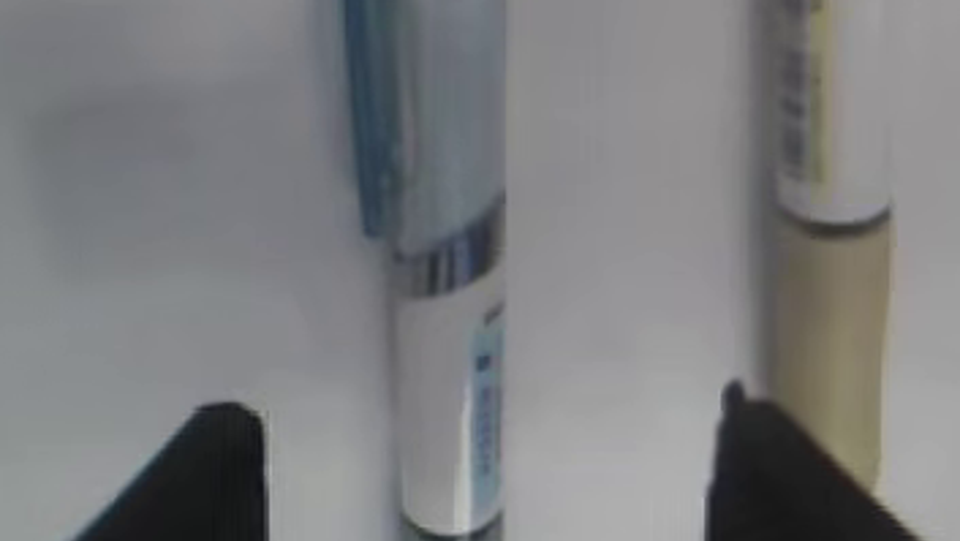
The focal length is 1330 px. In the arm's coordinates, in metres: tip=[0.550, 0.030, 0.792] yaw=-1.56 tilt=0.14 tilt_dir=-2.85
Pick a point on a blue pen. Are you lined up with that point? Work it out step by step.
Blue pen: pixel (450, 360)
Where the gripper would land: (478, 353)
Gap right in the picture ≈ -0.003 m
Gap up in the picture ≈ -0.001 m
Picture right, in the arm's axes = (cos(yaw), sin(yaw)) = (cos(-1.56), sin(-1.56)) = (0.011, -1.000)
Picture up, in the arm's axes = (-sin(yaw), cos(yaw)) = (1.000, 0.011)
Move = gap right · picture right + gap up · picture up = -0.003 · (0.011, -1.000) + (-0.001) · (1.000, 0.011) = (-0.001, 0.003) m
New position = tip + move = (0.550, 0.030) + (-0.001, 0.003) = (0.549, 0.033) m
Distance to move = √((-0.001)² + 0.003²) = 0.003 m
Lined up (within 0.02 m)? 0.003 < 0.02, so yes
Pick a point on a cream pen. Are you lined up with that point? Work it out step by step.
Cream pen: pixel (830, 85)
Where the gripper would land: (478, 353)
Gap right in the picture ≈ 0.033 m
Gap up in the picture ≈ 0.031 m
Picture right, in the arm's axes = (cos(yaw), sin(yaw)) = (cos(-1.56), sin(-1.56)) = (0.011, -1.000)
Picture up, in the arm's axes = (-sin(yaw), cos(yaw)) = (1.000, 0.011)
Move = gap right · picture right + gap up · picture up = 0.033 · (0.011, -1.000) + 0.031 · (1.000, 0.011) = (0.031, -0.033) m
New position = tip + move = (0.550, 0.030) + (0.031, -0.033) = (0.581, -0.003) m
Distance to move = √(0.031² + (-0.033)²) = 0.045 m
Lined up (within 0.02 m)? 0.045 ≥ 0.02, so no
